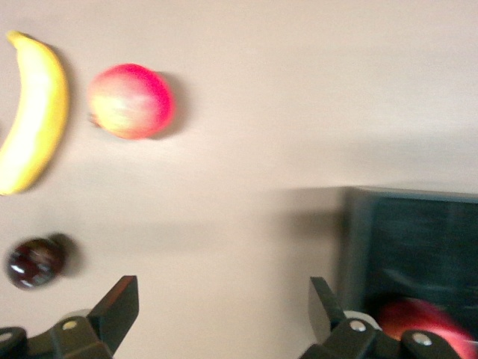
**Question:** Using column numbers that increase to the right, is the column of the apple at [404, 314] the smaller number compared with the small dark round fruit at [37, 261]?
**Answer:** no

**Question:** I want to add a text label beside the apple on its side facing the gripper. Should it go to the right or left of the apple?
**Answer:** left

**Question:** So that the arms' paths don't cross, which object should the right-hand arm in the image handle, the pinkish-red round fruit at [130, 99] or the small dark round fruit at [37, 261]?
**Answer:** the pinkish-red round fruit

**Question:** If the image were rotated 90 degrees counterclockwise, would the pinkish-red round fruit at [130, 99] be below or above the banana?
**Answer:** above

